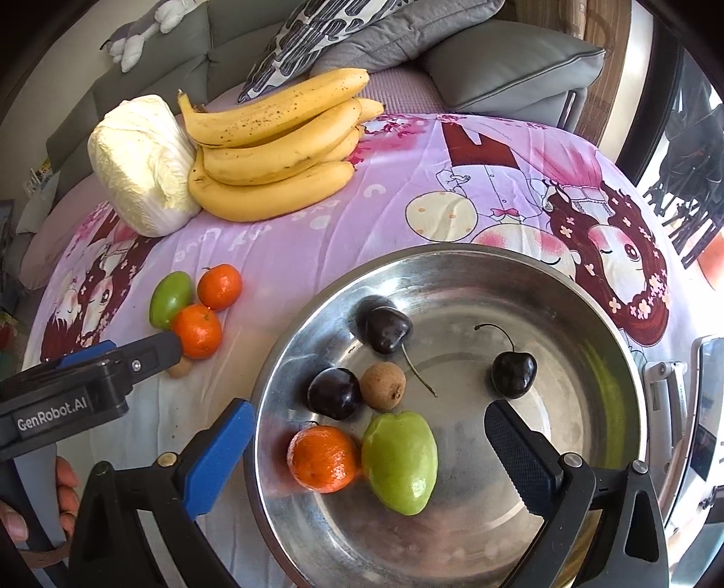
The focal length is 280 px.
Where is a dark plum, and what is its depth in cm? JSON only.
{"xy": [333, 392], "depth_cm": 14.3}
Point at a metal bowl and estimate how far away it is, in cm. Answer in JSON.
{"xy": [584, 400], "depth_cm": 13.3}
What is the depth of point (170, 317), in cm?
17.9
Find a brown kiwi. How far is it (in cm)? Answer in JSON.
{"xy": [383, 382], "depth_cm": 14.2}
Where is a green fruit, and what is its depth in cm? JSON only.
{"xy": [398, 443], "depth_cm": 11.5}
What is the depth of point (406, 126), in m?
0.290
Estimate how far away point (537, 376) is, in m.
0.150
